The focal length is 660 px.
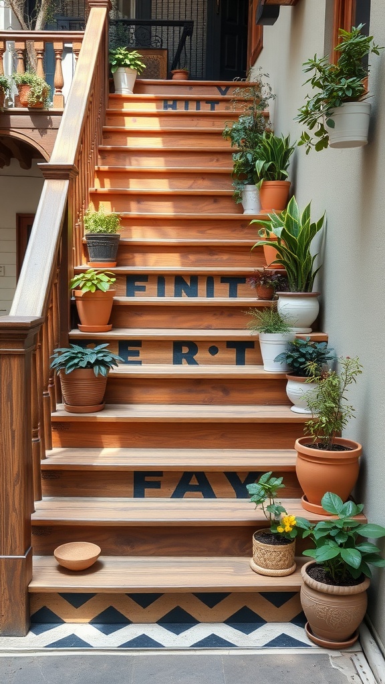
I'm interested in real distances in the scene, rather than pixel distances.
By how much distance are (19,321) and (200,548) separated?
106 centimetres

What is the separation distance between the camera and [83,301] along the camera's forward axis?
3068 mm

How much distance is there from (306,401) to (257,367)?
1.41ft

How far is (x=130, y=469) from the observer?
8.33 feet

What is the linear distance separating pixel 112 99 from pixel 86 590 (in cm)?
394

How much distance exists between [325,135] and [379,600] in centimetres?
184

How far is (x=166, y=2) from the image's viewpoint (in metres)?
8.61

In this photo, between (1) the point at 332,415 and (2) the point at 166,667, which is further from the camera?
(1) the point at 332,415

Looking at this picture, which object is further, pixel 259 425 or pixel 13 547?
pixel 259 425

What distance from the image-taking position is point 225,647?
2080mm

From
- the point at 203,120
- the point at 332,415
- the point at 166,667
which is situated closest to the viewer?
the point at 166,667

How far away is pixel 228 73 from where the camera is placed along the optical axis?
8.09 metres

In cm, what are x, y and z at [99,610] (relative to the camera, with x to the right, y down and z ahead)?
(-31, 90, 221)

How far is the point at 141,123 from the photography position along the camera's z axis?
15.9ft

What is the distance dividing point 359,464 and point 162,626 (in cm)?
91

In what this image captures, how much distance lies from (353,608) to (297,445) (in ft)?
1.98

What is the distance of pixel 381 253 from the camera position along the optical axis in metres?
2.24

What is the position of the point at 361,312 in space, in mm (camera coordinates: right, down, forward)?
(640, -112, 2480)

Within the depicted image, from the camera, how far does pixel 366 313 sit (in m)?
2.42

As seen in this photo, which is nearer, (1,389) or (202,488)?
(1,389)

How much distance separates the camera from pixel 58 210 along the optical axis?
276 cm

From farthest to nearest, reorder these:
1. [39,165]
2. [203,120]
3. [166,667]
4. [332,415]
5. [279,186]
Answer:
[203,120], [279,186], [39,165], [332,415], [166,667]

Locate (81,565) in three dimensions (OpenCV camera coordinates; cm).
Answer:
(-38, 76, 223)
